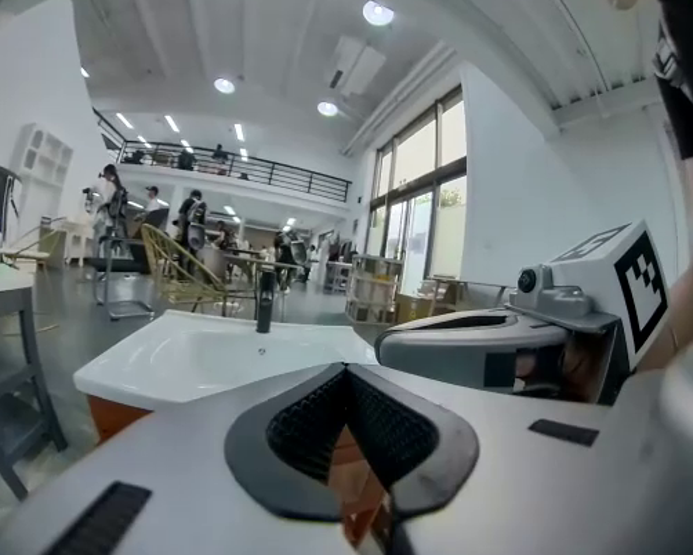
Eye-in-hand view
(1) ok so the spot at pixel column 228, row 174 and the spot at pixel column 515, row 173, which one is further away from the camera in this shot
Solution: the spot at pixel column 228, row 174
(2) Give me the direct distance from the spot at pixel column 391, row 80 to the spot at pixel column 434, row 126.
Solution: 1.61 metres
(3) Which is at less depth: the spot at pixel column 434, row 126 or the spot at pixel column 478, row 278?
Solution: the spot at pixel column 478, row 278
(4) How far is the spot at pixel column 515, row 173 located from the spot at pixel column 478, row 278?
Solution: 1.31 metres
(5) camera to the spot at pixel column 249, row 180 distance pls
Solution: 5.19 metres
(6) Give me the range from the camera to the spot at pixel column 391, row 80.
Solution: 3.57 metres
